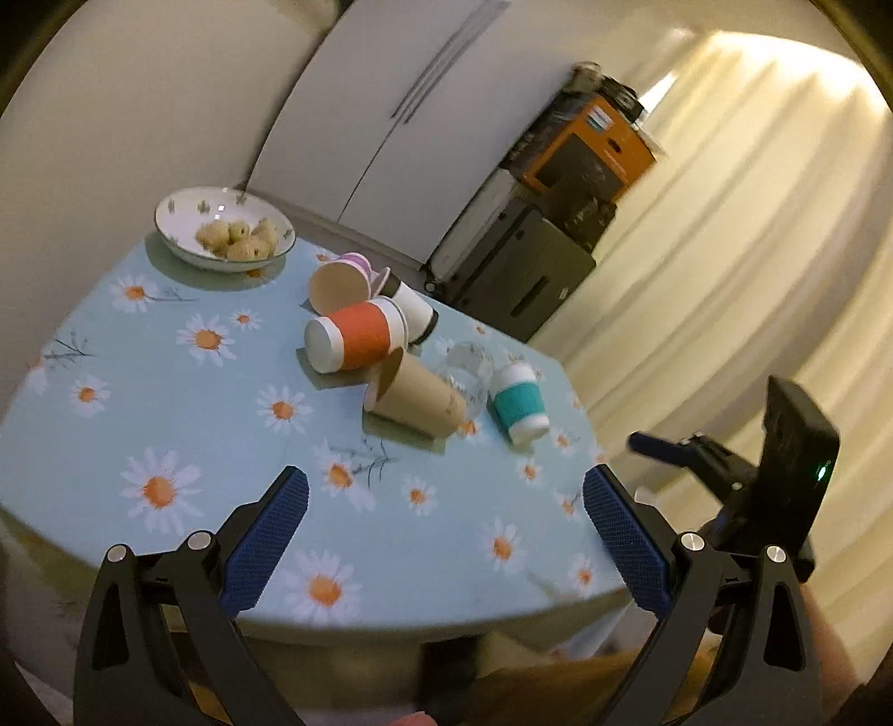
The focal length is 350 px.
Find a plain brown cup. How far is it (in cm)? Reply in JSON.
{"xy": [419, 400], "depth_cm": 32.3}
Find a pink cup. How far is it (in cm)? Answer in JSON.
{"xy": [341, 282], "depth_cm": 37.7}
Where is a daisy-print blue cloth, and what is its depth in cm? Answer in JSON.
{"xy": [185, 430], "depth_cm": 20.5}
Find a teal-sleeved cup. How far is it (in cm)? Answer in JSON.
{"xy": [519, 405], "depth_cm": 43.6}
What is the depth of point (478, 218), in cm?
149.7
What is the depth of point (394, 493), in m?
0.29
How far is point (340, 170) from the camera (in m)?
1.32
